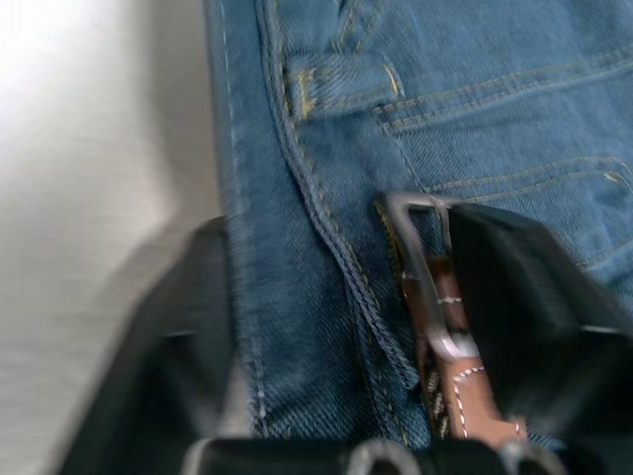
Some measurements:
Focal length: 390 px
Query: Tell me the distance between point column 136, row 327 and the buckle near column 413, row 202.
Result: About 0.08 metres
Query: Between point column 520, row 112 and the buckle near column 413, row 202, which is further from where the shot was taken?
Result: Point column 520, row 112
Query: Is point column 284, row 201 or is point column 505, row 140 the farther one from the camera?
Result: Point column 505, row 140
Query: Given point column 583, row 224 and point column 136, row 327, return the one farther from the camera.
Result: Point column 583, row 224
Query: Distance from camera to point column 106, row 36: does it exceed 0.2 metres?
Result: No
